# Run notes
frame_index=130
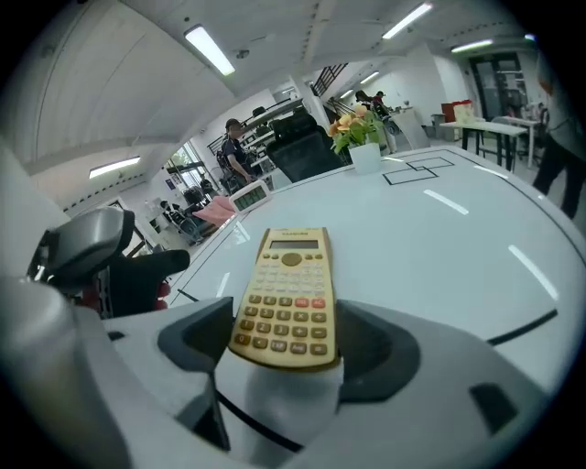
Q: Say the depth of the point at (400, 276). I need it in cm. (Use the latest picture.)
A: 9.8 cm
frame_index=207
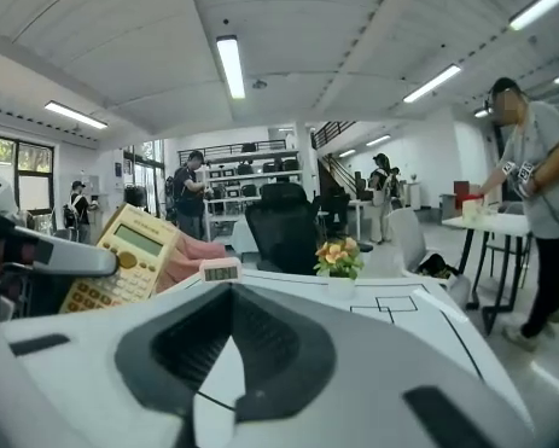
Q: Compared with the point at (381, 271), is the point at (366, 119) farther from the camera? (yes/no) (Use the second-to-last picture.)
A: yes
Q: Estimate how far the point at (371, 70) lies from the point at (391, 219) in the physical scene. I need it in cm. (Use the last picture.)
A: 279.4 cm
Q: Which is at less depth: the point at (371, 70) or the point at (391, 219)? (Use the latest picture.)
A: the point at (391, 219)
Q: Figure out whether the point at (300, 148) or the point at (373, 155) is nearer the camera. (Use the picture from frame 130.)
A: the point at (373, 155)
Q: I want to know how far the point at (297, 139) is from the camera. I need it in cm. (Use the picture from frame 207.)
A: 369.1 cm
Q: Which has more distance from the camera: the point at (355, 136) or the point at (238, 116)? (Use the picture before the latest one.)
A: the point at (238, 116)
